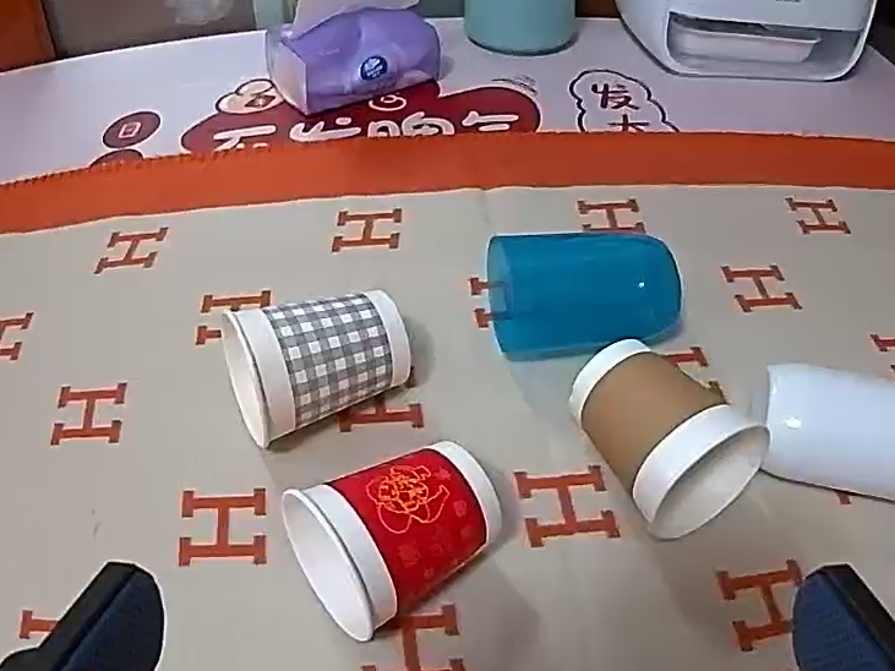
<question>With y pointing up, when moving the mouse from the red paper cup at (374, 536) to the purple tissue pack, is the vertical offset negative or positive?</question>
<answer>positive</answer>
<question>Suppose the image were accidentally flipped horizontally. Would the purple tissue pack then show up to the right or left of the brown paper cup at (687, 454)?</question>
<answer>right</answer>
<question>If the image is cropped to the columns between its right edge and the red paper cup at (374, 536)'s center, is the white cup at (842, 432)'s center inside the crop?</question>
<answer>yes</answer>
<question>If the camera's view of one object were obstructed by the other after lining them up, which would be doing the obstructing, the white cup at (842, 432) or the purple tissue pack?</question>
<answer>the white cup</answer>
<question>Which side of the white cup at (842, 432), right or left as the camera sees it, would you poke so that it slides farther from the brown paper cup at (687, 454)?</question>
<answer>left</answer>
